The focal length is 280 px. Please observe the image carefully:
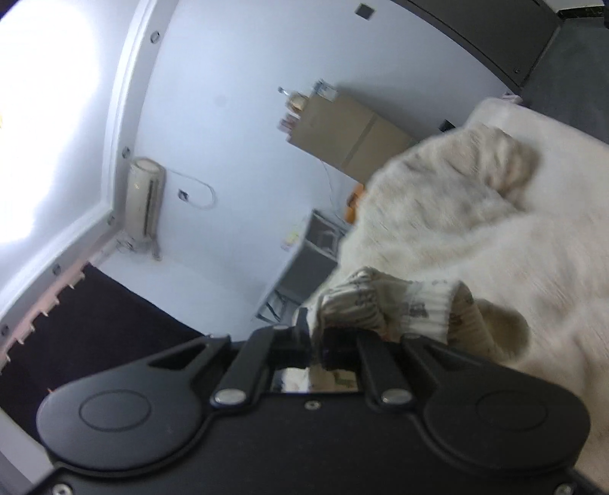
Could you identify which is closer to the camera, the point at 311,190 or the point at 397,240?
the point at 397,240

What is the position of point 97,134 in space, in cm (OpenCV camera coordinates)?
(-179.2, -94.2, 167.0)

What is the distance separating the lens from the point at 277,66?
1589mm

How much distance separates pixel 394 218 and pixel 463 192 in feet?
0.504

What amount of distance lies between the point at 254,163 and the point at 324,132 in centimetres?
80.1

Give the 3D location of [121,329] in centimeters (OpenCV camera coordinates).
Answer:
(-161.6, 66.8, 188.9)

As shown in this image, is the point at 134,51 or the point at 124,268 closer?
the point at 134,51

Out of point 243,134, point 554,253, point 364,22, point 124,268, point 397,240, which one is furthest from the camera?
point 124,268

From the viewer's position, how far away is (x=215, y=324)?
2.470 meters

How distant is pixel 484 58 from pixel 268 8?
1441mm

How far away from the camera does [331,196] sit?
2.052 m

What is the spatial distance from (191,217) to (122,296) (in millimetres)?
998

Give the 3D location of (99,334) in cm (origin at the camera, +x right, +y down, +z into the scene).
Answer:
(-177.3, 69.8, 174.6)

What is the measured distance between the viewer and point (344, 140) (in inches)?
56.08

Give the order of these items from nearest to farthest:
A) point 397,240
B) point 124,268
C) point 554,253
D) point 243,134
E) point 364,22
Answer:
point 554,253
point 397,240
point 364,22
point 243,134
point 124,268

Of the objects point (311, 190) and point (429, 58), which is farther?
point (311, 190)

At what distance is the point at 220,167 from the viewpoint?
6.893 feet

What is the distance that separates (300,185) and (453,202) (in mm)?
1651

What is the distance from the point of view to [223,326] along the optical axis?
8.196ft

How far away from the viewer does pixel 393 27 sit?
4.278 feet

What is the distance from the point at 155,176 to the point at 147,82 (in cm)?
84.8

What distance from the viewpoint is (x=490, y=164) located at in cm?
53.0

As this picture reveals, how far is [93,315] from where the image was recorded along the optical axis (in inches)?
71.52
